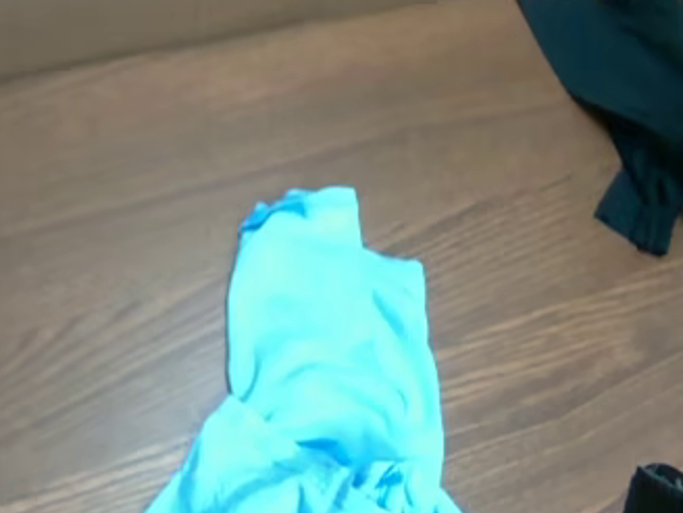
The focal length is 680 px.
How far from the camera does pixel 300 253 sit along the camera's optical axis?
1.972 ft

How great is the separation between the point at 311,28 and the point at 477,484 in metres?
0.484

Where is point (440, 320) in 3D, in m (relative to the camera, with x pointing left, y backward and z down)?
(-0.086, -0.603, 0.056)

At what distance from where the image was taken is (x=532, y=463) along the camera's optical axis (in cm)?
56.3

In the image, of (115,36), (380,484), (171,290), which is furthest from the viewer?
(115,36)

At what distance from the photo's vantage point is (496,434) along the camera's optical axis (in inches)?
22.33

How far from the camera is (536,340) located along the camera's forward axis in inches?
24.15

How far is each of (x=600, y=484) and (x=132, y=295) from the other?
416 mm

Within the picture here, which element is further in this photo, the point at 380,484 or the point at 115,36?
the point at 115,36

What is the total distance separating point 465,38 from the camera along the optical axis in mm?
764

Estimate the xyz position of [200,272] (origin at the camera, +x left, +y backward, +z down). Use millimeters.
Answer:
(121, -576, 13)

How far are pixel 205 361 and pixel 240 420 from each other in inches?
2.23

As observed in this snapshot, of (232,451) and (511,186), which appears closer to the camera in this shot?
(232,451)

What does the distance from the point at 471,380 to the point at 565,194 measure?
230 millimetres

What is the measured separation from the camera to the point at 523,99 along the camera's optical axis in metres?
0.740

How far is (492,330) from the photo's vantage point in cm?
60.8

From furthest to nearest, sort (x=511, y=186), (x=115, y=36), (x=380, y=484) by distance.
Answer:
(x=511, y=186), (x=115, y=36), (x=380, y=484)

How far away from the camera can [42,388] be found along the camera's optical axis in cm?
50.8

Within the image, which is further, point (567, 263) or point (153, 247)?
point (567, 263)

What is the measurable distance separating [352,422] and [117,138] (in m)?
0.332

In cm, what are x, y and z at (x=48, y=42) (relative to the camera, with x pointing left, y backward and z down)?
(27.1, -60.8, -19.8)

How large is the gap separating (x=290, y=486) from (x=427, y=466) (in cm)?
12.6

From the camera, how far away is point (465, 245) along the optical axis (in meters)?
0.643
